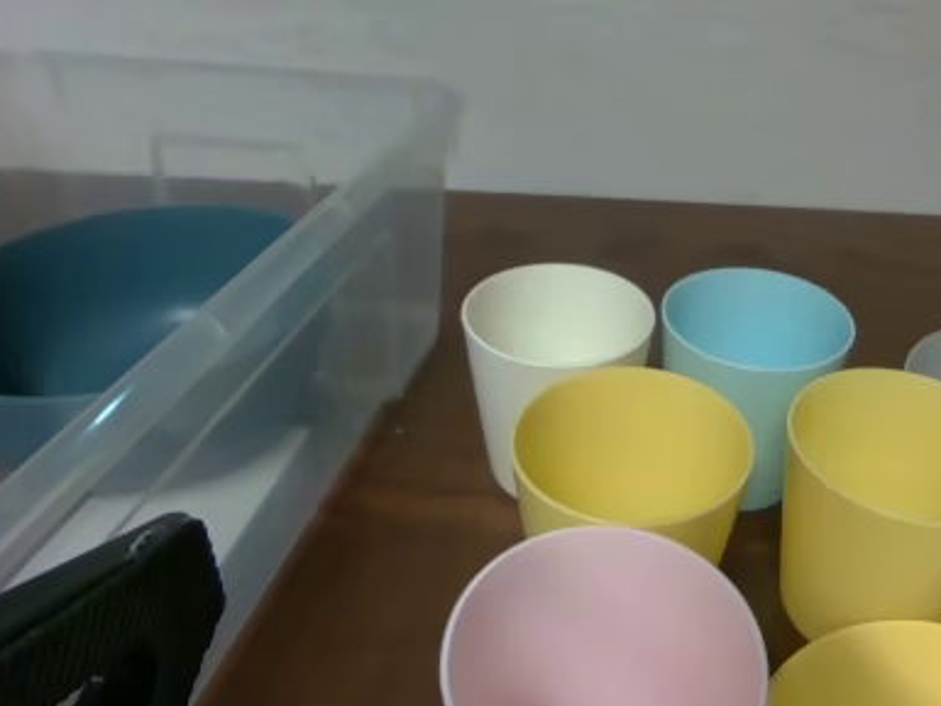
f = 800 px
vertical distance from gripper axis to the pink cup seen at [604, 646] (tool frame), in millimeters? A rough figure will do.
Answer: Moving 116 millimetres down aligns it.
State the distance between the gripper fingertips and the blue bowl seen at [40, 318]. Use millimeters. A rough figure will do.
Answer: Something like 367 millimetres.
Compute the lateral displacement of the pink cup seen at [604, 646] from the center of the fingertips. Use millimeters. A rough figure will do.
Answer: From here, 5 millimetres right.
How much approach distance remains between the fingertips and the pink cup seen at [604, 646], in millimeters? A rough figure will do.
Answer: Approximately 96 millimetres.
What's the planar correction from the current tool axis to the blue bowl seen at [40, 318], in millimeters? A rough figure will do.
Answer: Shift 252 millimetres left and 87 millimetres down.
